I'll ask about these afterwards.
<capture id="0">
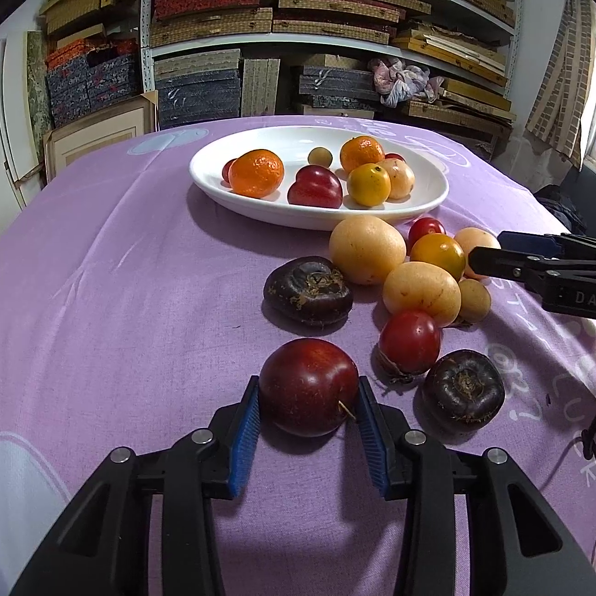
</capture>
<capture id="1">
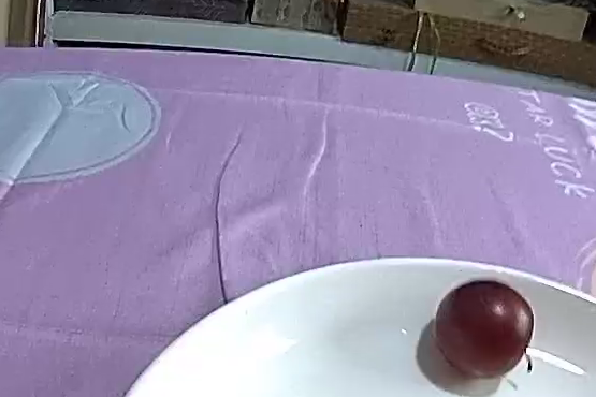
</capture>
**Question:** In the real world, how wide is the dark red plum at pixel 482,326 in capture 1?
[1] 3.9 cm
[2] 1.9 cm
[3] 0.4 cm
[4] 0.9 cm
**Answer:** 1

